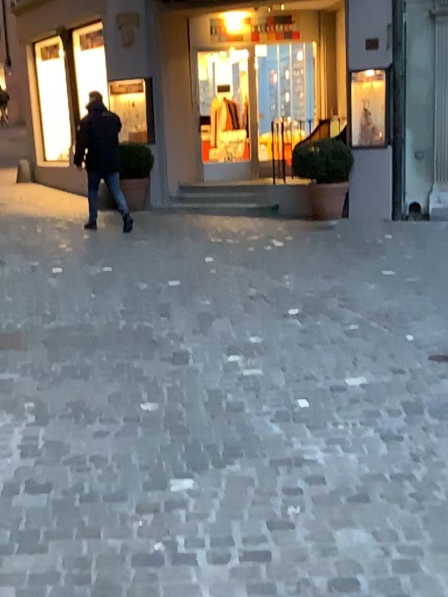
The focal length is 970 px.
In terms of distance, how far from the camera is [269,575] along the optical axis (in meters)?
2.79

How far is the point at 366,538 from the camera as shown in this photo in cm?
303

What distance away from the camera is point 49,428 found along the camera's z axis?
412cm

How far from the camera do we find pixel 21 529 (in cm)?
311

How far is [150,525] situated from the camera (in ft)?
10.3

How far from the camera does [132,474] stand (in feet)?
11.8

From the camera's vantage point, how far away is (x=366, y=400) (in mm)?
4510

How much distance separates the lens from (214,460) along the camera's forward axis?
3737mm
